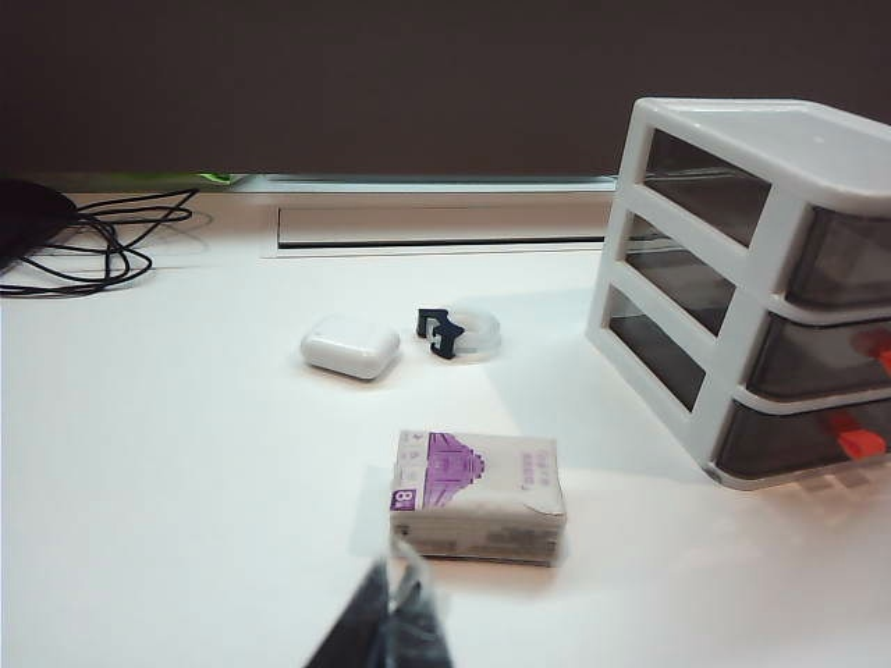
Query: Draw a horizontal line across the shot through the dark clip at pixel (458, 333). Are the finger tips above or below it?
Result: below
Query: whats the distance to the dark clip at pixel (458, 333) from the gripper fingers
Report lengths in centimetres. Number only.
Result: 31.4
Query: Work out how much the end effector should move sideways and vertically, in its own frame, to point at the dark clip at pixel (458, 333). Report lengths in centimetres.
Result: 0.7 right and 11.6 down
